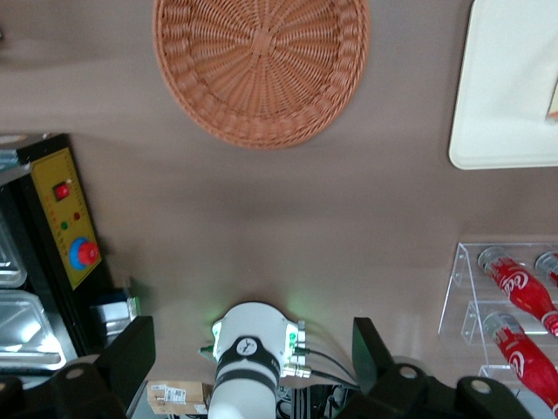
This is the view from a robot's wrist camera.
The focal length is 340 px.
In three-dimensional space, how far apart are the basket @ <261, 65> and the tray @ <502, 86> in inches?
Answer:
Roughly 14.5 in in a straight line.
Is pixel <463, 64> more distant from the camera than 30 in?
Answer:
No.
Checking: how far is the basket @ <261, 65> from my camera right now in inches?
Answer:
Somewhere near 20.0 in.
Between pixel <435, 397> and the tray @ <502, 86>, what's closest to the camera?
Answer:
Pixel <435, 397> is nearer the lens.
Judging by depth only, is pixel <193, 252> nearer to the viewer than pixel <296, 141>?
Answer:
No.
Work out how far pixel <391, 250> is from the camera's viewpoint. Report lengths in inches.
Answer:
It's 25.6 in away.
